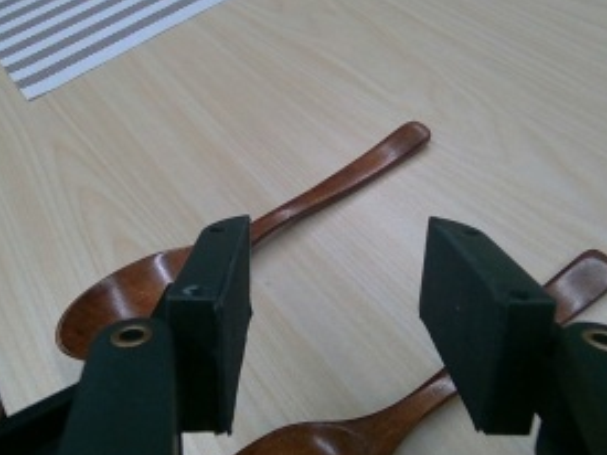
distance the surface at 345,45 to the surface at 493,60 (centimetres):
8.5
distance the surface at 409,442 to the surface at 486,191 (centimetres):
11.4
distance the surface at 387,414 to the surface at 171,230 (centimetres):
12.4
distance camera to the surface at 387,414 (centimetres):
15.7
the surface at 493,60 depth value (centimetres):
26.8
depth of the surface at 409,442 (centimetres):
16.2
